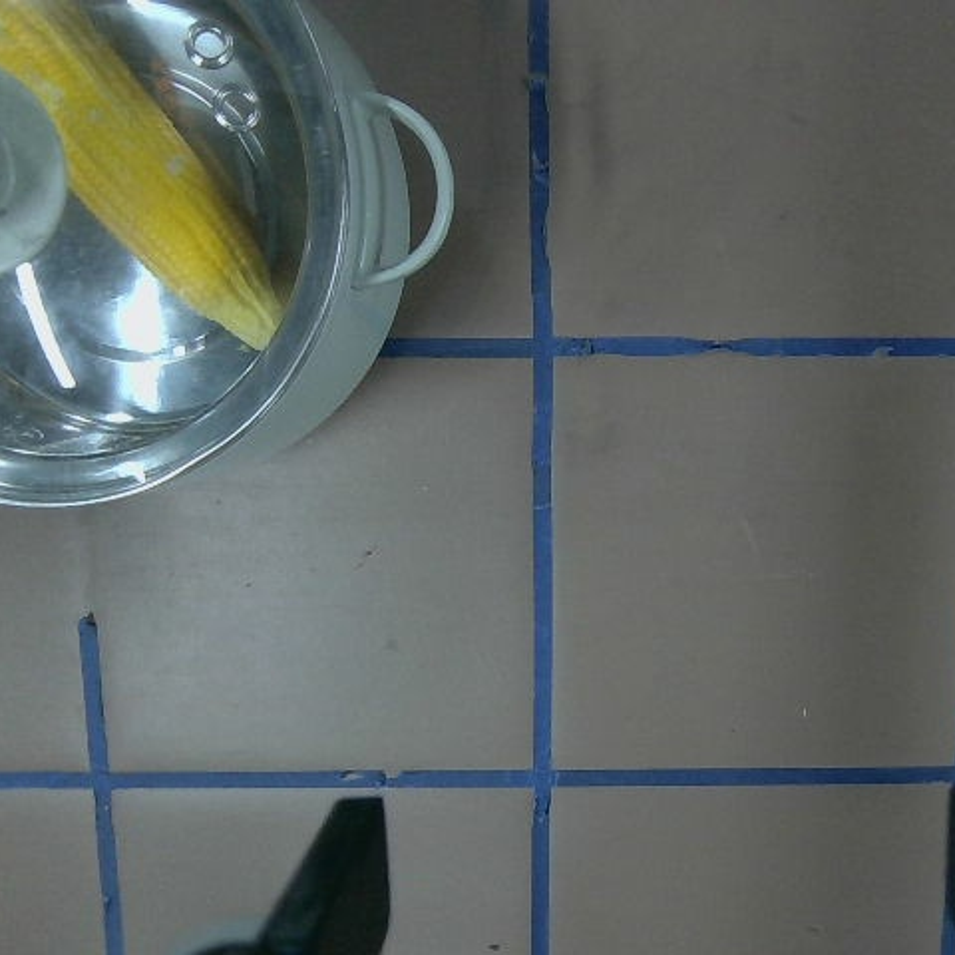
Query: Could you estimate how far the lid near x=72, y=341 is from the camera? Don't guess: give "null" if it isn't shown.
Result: 43.1 cm
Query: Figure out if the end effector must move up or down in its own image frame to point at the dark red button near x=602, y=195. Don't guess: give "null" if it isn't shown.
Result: null
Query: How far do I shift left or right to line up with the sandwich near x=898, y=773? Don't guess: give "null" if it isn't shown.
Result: null
